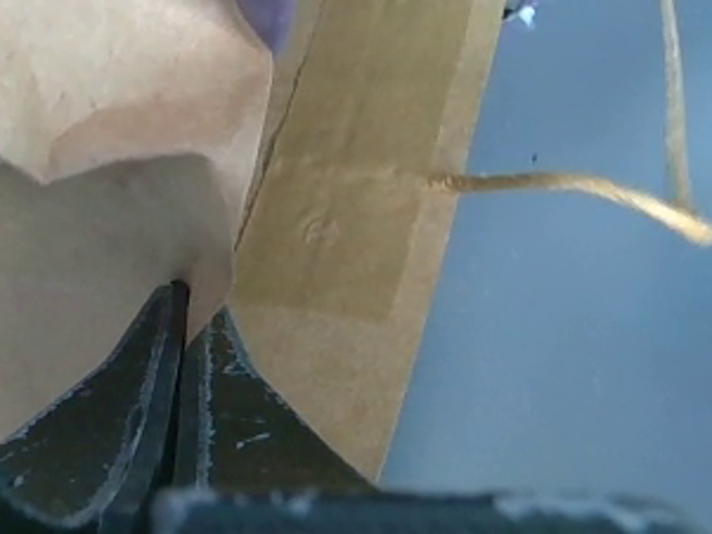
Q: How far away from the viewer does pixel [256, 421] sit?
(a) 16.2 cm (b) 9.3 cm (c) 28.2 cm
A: (b) 9.3 cm
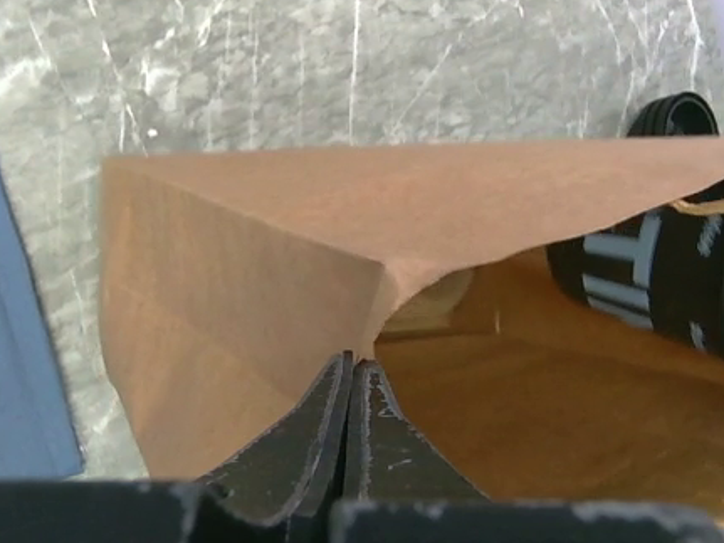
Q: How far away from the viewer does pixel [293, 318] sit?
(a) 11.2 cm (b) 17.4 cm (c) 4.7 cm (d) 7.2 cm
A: (b) 17.4 cm
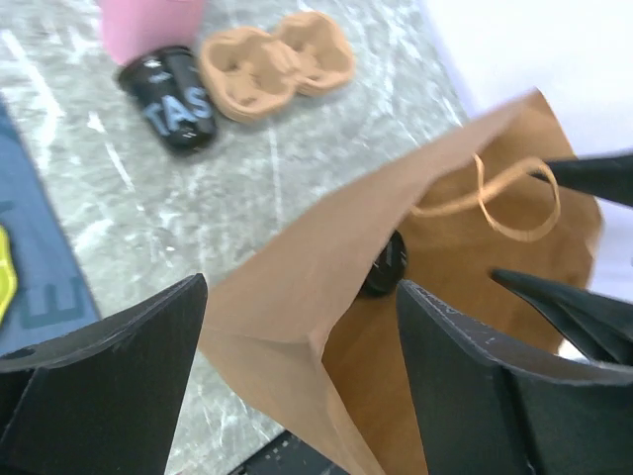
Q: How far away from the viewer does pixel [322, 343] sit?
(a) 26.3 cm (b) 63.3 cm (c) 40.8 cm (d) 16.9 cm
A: (d) 16.9 cm
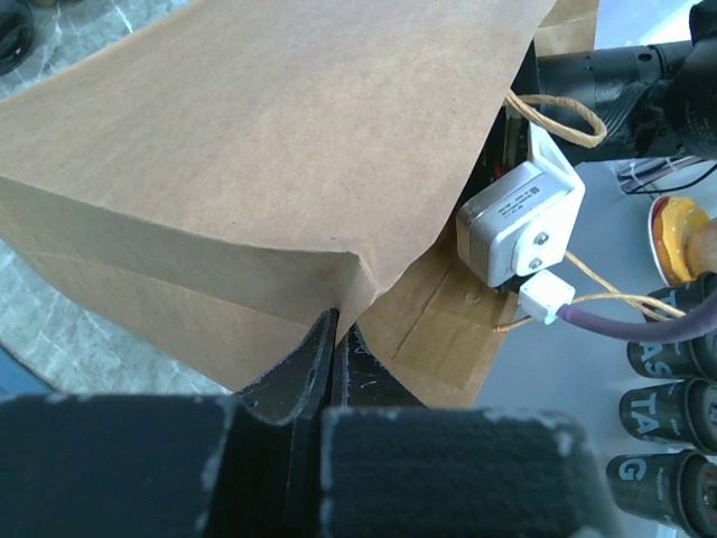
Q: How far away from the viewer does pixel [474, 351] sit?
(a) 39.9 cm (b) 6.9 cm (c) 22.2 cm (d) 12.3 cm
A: (c) 22.2 cm
